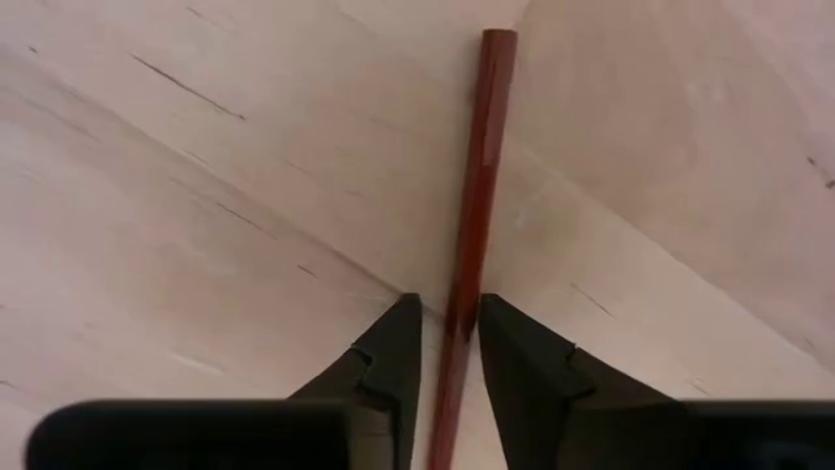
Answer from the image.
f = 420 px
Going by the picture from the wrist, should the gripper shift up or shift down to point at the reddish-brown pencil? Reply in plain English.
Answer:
In the wrist camera image, pointing straight at the reddish-brown pencil requires the gripper to move up.
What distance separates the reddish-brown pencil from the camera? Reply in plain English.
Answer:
The reddish-brown pencil has a depth from the camera of 3 inches.
